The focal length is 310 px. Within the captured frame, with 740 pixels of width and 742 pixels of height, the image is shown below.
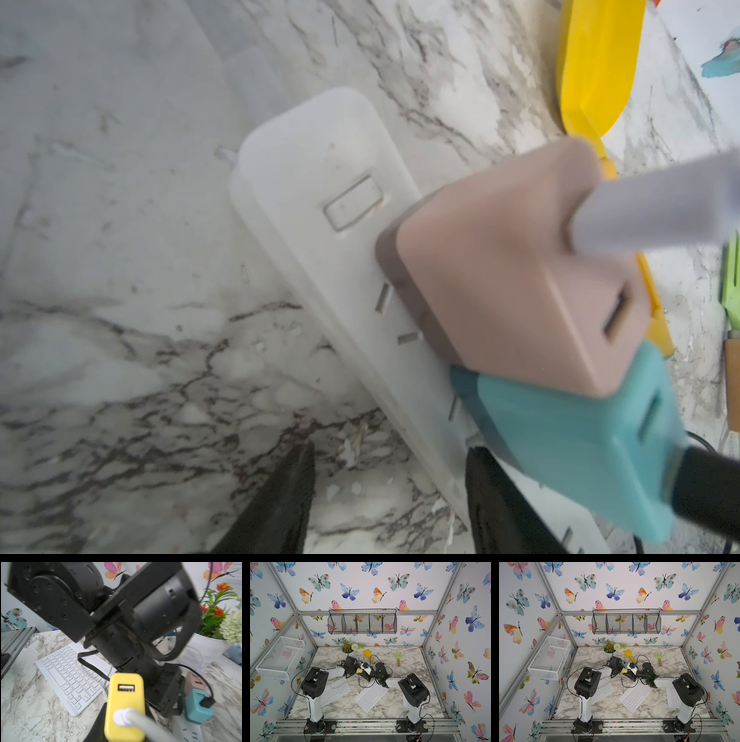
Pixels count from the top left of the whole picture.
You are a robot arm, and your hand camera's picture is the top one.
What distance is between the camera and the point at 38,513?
0.072m

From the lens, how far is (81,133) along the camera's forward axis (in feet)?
0.250

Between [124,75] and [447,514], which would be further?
[447,514]

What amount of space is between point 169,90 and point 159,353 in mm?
63

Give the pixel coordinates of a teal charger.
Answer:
(578, 441)

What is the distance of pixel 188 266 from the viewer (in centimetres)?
8.5

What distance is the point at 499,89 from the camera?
0.462ft

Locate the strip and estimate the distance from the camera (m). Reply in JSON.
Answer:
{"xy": [322, 190], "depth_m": 0.097}

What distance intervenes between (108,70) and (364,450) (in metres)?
0.123

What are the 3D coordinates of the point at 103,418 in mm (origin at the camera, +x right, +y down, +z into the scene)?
(-63, 32, 77)

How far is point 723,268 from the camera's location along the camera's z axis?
11.13 inches

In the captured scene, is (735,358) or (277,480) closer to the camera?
(277,480)

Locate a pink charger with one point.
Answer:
(514, 287)

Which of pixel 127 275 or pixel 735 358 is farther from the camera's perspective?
pixel 735 358

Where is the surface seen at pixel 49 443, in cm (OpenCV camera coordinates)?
(-7.1, 3.5, 7.3)

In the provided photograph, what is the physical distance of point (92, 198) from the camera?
0.251ft

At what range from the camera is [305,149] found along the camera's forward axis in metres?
0.095

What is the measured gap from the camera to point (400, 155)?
0.116m

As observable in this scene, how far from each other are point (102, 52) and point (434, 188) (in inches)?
4.01

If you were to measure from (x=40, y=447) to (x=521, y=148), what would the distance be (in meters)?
0.189
